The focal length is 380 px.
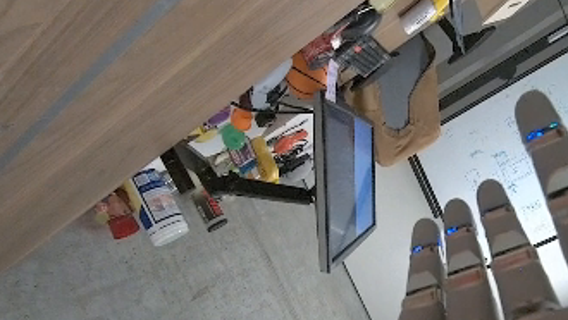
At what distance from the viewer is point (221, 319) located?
1500 mm

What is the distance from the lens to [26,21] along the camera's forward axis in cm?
41.4

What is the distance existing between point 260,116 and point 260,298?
32.50 inches

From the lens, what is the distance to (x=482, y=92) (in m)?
1.880

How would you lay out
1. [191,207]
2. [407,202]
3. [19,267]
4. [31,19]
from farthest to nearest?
[407,202] > [191,207] > [19,267] > [31,19]

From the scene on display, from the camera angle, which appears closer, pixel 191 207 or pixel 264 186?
pixel 264 186

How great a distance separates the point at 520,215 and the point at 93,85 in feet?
6.404

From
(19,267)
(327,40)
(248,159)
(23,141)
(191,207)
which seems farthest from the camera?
(191,207)

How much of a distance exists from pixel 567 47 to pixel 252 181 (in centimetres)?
163.8

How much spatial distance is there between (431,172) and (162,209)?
1.388m

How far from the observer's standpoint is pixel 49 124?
573mm

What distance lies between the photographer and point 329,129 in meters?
0.886

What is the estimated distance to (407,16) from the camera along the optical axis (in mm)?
1105

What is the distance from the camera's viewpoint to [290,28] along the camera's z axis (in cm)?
60.8

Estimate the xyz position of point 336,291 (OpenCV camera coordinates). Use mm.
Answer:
(322, 757, 2311)

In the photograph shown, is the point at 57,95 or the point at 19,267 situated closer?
the point at 57,95

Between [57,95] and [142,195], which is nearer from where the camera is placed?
[57,95]

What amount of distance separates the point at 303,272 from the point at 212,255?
2.154ft

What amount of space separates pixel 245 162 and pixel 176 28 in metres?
1.017

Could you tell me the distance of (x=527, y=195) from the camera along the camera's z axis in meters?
1.778

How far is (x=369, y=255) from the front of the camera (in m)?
2.464

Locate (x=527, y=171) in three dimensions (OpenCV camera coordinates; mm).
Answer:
(1251, 33, 1777)

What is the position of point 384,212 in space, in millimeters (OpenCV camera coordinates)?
(649, 306, 2396)
